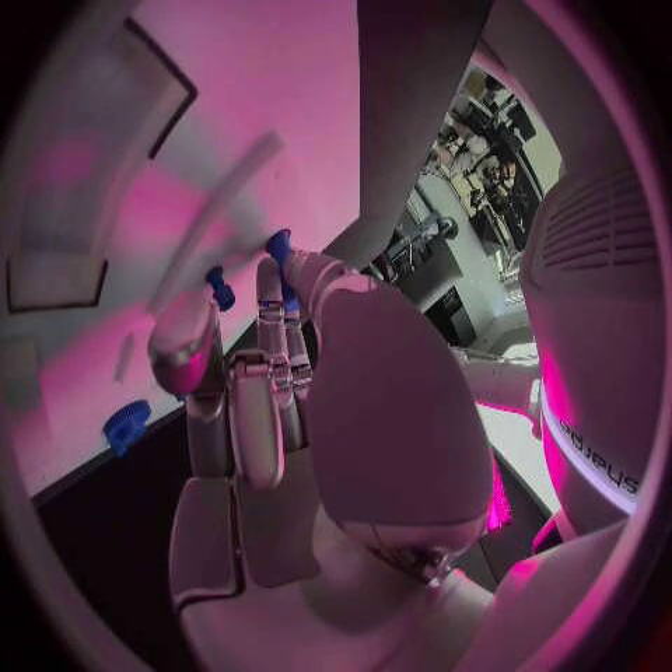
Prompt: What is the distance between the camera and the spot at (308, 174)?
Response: Around 10.4 centimeters

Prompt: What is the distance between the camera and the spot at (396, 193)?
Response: Around 24.8 centimeters

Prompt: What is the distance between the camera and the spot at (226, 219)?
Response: Around 8.1 centimeters

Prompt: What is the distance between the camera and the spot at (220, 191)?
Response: Around 6.7 centimeters

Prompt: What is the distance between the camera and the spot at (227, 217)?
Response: Around 8.1 centimeters

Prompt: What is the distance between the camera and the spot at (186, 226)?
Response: Around 6.7 centimeters

